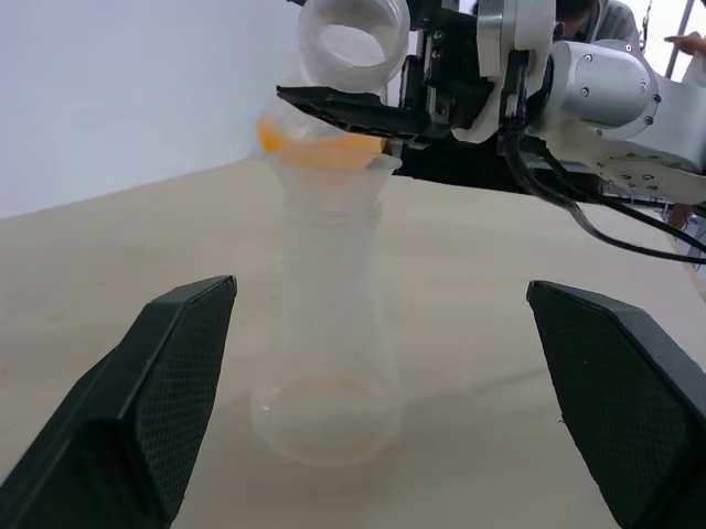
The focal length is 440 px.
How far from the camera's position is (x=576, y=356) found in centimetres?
8.1

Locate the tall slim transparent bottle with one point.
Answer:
[328,330]

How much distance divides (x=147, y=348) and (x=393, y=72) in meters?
0.193

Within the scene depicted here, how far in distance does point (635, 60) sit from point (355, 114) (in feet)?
0.517

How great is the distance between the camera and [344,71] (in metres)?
0.209

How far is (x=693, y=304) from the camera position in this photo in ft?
1.372

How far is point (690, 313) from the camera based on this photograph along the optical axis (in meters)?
0.405

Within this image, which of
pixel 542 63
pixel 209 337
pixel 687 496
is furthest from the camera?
pixel 542 63

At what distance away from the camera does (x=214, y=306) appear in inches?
3.48

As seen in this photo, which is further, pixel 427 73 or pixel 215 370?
pixel 427 73

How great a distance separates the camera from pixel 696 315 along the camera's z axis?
40.1 centimetres

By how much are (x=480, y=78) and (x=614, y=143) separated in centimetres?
9.2

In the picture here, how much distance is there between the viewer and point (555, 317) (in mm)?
91

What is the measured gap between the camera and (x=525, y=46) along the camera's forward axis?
0.189 meters

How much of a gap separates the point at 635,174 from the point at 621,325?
0.242 m

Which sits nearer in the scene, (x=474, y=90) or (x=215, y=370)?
(x=215, y=370)

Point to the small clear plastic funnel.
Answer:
[332,166]

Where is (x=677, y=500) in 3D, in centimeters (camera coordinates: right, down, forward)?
(4.5, 3.3, 6.0)

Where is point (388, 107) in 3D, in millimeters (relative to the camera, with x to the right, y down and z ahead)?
(18, -78, 213)
